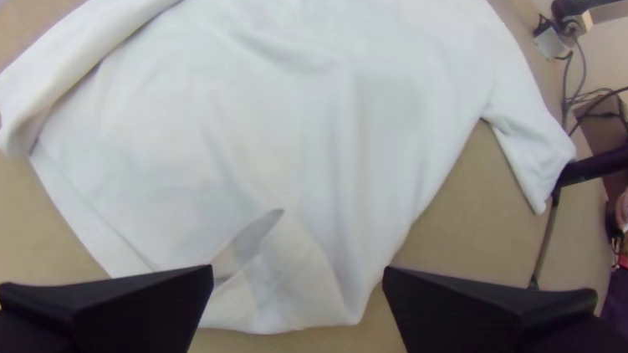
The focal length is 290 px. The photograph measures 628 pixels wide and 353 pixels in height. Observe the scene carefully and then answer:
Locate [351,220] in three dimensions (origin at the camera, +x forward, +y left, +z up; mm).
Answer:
(182, -24, -28)

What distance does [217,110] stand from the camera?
0.199 meters

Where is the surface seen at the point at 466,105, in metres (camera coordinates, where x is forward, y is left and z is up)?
(0.252, -0.151, 0.072)

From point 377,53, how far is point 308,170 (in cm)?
13.9

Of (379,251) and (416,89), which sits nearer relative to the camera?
(379,251)

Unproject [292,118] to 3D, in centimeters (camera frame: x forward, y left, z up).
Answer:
(21.3, 1.6, 4.4)

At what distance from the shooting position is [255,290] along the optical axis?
0.174 meters

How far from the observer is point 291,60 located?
8.81 inches

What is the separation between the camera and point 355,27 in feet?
0.839

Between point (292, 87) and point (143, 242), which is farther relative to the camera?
point (292, 87)

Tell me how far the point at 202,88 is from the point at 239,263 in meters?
0.132

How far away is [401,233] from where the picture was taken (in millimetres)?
194

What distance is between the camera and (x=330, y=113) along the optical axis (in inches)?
8.58

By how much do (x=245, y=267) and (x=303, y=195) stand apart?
0.063 metres

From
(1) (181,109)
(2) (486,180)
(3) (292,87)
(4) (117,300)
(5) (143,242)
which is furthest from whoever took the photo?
(2) (486,180)

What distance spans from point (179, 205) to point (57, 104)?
0.150 metres

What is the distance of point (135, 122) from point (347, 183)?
0.159 meters

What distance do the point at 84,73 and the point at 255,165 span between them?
164 millimetres

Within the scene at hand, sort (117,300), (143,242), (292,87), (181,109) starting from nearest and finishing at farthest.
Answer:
(117,300) → (143,242) → (181,109) → (292,87)

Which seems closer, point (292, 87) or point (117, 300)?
point (117, 300)

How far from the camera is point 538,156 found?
0.262 m

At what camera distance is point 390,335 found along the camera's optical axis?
191mm

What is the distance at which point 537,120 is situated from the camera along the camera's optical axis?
27.7cm
